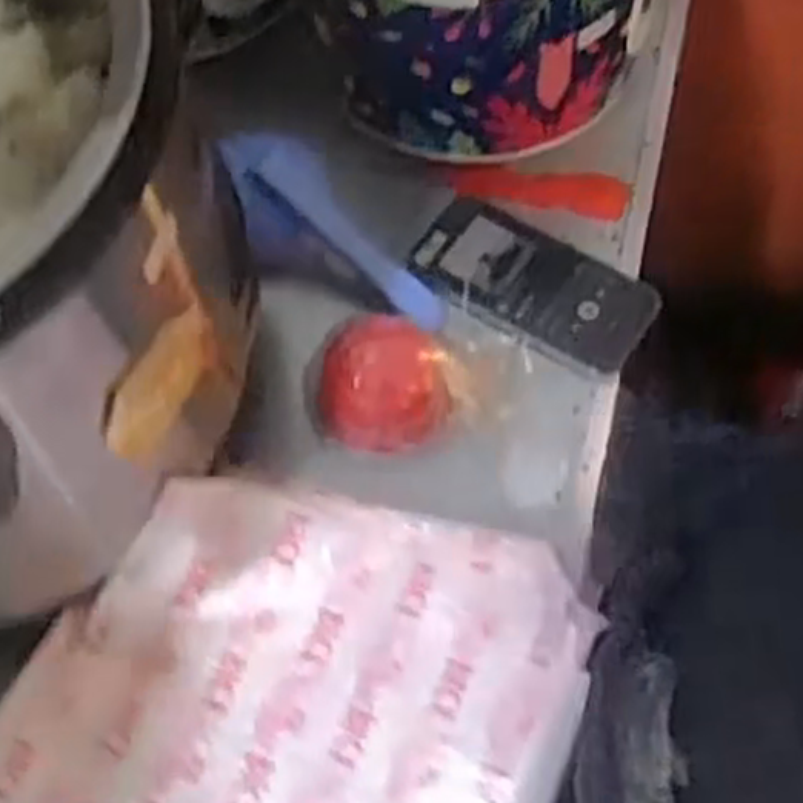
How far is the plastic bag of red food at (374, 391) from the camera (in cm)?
78.4
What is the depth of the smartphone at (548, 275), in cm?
84.2
